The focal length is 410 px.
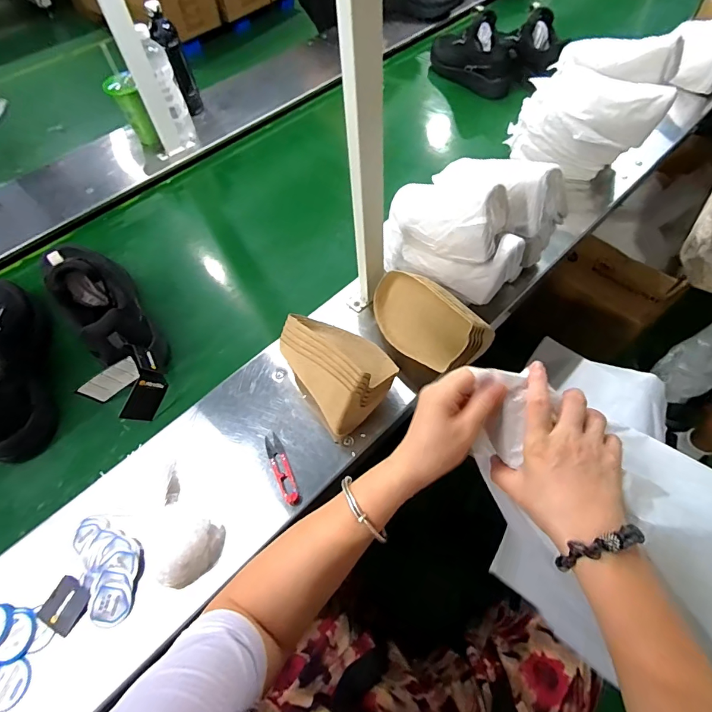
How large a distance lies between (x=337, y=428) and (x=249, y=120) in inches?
35.05

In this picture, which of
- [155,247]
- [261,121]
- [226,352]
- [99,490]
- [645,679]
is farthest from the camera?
[261,121]

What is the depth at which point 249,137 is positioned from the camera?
101.5 cm

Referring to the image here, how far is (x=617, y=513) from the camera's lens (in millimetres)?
319

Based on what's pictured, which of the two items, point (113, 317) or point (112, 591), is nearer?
point (112, 591)

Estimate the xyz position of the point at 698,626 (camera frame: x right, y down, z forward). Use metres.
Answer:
(0.276, 0.218, 0.329)

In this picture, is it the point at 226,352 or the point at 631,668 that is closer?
the point at 631,668

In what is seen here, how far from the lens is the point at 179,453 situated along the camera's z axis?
0.574 metres

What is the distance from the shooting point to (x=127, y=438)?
62.9cm

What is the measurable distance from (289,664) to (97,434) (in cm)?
42.7

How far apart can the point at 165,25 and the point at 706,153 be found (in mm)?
1508

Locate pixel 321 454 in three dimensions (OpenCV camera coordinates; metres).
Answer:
(-0.048, 0.136, 0.561)

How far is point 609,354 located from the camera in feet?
4.156

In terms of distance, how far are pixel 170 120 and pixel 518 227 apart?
80.5cm

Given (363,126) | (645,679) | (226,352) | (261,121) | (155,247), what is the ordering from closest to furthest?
(645,679), (363,126), (226,352), (155,247), (261,121)

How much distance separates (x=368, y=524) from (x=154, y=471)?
0.347 metres

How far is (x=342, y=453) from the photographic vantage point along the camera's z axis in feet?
1.830

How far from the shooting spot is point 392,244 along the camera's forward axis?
0.677m

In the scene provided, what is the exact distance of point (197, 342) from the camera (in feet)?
2.337

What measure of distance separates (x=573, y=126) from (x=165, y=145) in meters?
0.871

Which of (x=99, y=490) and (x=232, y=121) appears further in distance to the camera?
(x=232, y=121)

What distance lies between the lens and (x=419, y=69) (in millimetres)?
1174

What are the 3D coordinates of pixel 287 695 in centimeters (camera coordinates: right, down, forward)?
(-5.4, 26.6, 32.0)
